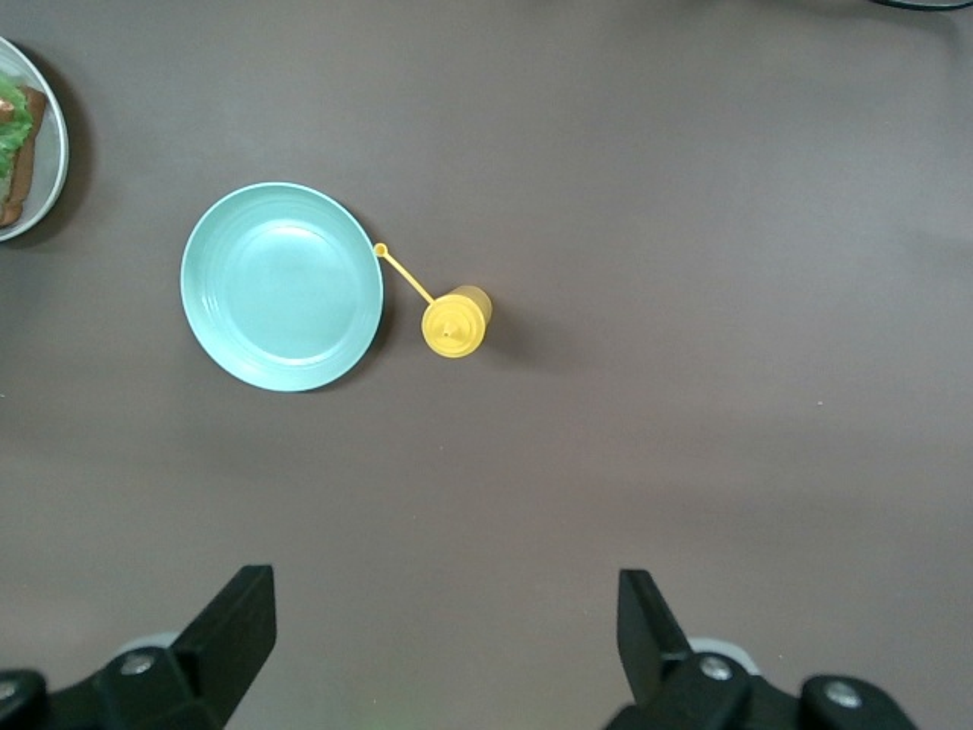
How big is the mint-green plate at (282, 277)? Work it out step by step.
Actual span ~ 19.8 cm
Edges: (282, 183), (282, 390)
Span in the image = 390 - 183 = 207 px
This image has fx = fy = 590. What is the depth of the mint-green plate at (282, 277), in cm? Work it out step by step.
Distance = focal length * actual span / span in the image = 590 * 19.8 / 207 = 56.4 cm
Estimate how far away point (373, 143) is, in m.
0.556
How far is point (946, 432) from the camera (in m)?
0.576
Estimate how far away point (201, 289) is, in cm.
57.3
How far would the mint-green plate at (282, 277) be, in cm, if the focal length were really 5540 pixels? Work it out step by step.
Distance = focal length * actual span / span in the image = 5540 * 19.8 / 207 = 529.9 cm
